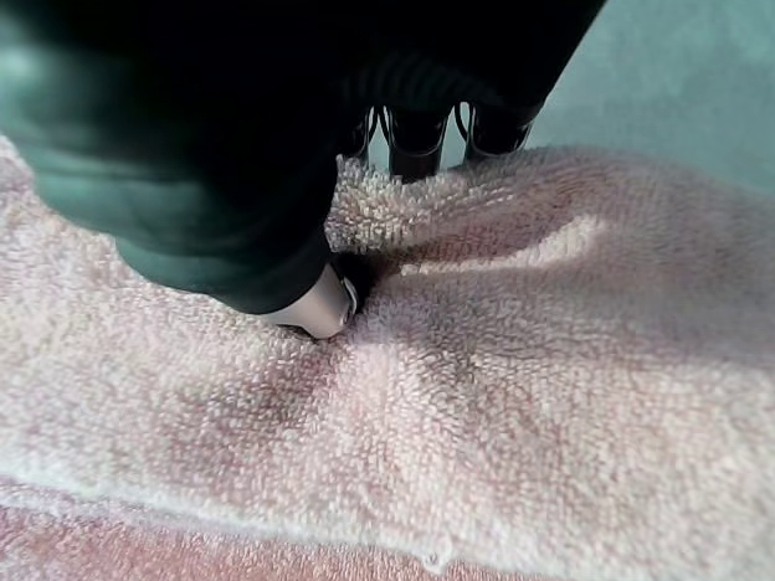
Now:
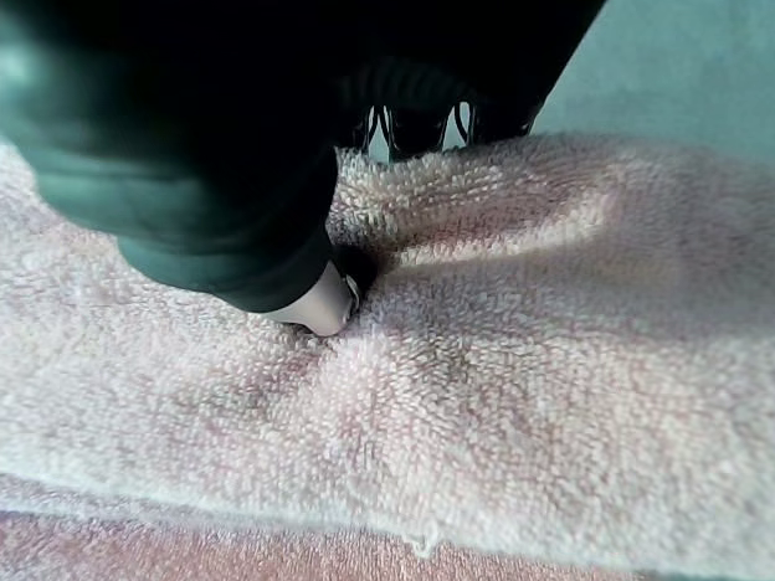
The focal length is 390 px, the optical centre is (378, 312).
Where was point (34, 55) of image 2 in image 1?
on the gripper
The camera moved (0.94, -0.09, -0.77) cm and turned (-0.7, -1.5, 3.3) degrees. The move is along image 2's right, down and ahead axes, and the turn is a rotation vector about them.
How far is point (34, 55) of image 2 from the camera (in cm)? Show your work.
Same point in image 1: it moves with the camera, so can't triangulate
Depth by eye ≈ 3.9 cm
